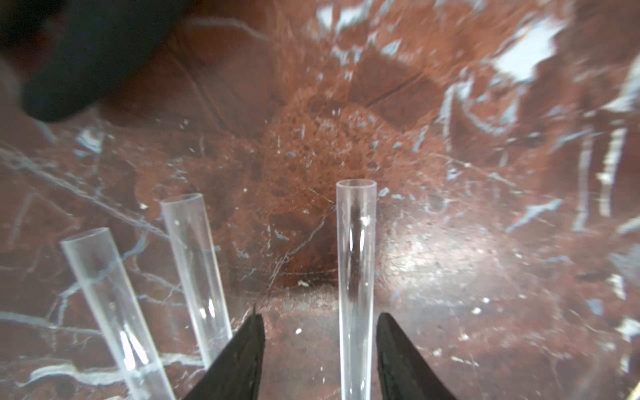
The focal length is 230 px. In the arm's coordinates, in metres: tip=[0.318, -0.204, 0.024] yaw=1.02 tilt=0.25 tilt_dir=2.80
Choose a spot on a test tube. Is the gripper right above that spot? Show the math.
Test tube: at (183, 209)
Spot straight below the gripper: (320, 305)
Offset right in the picture: about -0.060 m
Offset up in the picture: about 0.044 m
Picture right, in the arm's axes = (cos(yaw), sin(yaw)) = (cos(1.02), sin(1.02)) = (0.523, 0.852)
Picture up, in the arm's axes = (-sin(yaw), cos(yaw)) = (-0.852, 0.523)
Move = offset right * picture right + offset up * picture up = -0.060 * (0.523, 0.852) + 0.044 * (-0.852, 0.523) = (-0.069, -0.028) m
Target = tip + move = (0.318, -0.204) + (-0.069, -0.028) = (0.249, -0.232) m
Distance to move = sqrt((-0.069)^2 + (-0.028)^2) = 0.074 m
Lined up (within 0.02 m)? 0.074 >= 0.02, so no
